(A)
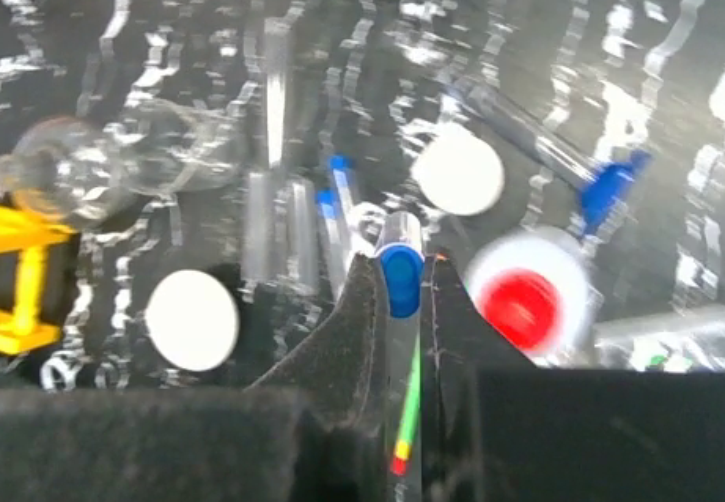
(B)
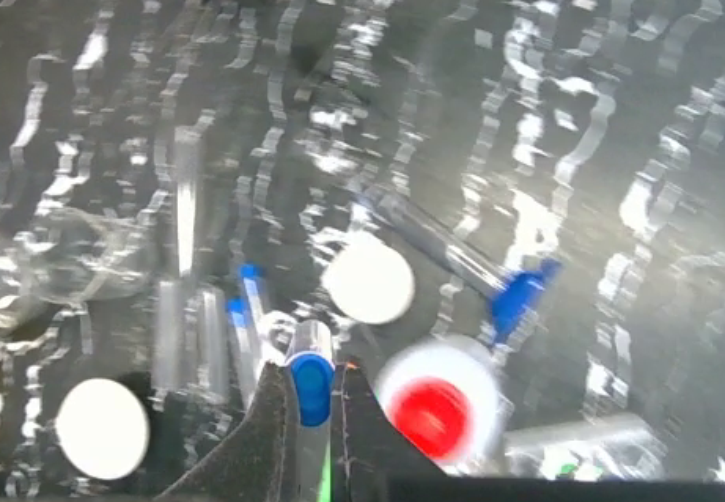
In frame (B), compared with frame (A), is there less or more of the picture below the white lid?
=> less
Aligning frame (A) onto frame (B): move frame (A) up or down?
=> down
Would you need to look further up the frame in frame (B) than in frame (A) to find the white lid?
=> no
